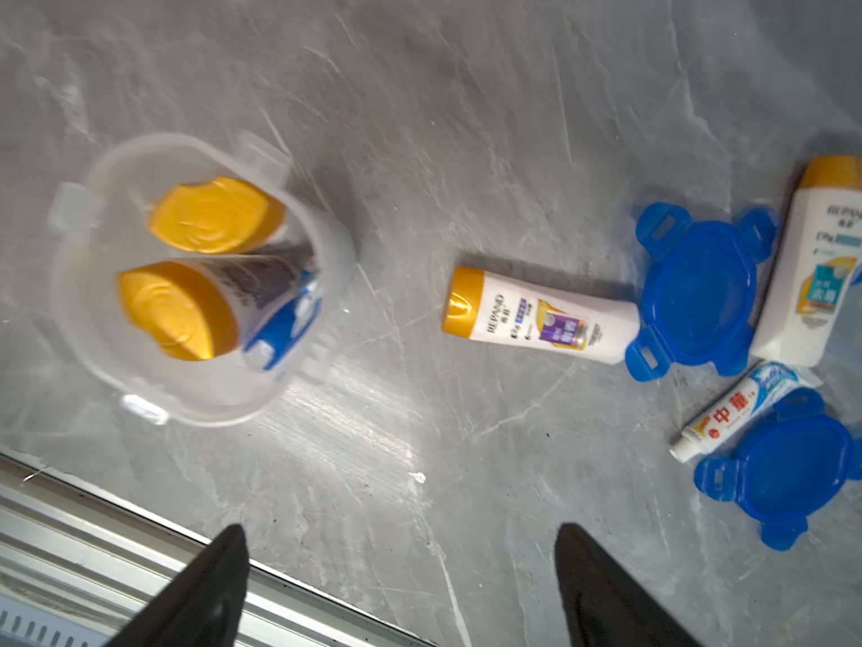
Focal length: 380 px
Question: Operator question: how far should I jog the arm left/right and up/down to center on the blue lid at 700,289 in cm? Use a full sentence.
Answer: Lining up the fingers on the blue lid at 700,289 means moving them 19.0 cm right and 0.0 cm up.

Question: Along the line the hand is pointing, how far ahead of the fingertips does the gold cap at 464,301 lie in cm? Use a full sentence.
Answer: To be level with the gold cap at 464,301, the gripper must still advance 15.1 cm.

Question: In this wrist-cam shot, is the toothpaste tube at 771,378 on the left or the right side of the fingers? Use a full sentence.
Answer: The side of the gripper that the toothpaste tube at 771,378 is on is the right.

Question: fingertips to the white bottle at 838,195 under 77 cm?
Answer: yes

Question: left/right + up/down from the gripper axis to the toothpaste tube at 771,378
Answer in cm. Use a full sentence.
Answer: Aligning the claw with the toothpaste tube at 771,378 in the tool frame takes 25.6 cm right and 5.9 cm down.

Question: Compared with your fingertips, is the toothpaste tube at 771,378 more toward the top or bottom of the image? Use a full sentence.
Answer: The toothpaste tube at 771,378 is closer to the top edge than the fingertips.

